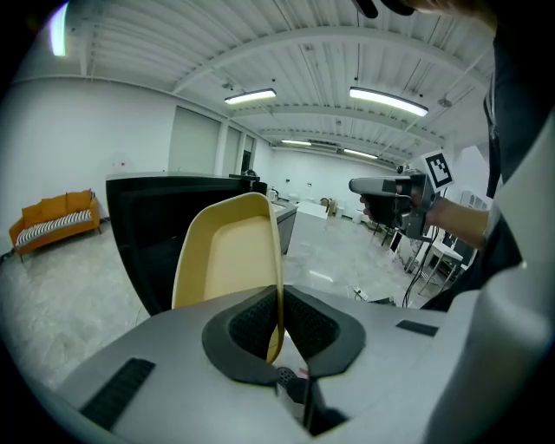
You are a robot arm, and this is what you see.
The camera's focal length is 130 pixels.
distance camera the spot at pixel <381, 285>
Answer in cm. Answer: 149.6
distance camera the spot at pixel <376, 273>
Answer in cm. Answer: 177.1
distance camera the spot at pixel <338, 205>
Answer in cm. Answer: 494.0
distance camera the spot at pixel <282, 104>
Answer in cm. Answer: 255.0
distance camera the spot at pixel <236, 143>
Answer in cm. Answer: 408.5
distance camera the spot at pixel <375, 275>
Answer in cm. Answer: 172.8
